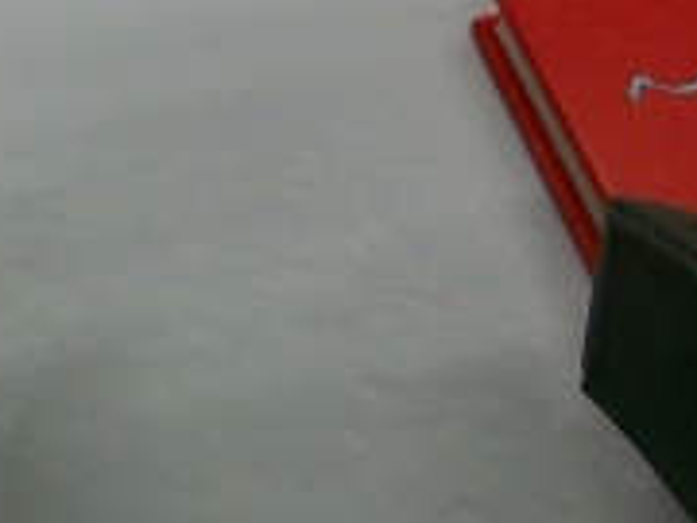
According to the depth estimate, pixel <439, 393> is 11.5 centimeters from the camera.
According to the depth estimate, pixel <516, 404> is 11.5 centimeters from the camera.
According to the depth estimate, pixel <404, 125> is 13.2 centimeters from the camera.
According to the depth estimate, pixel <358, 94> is 13.4 centimeters from the camera.
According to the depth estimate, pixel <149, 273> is 11.8 centimeters from the camera.
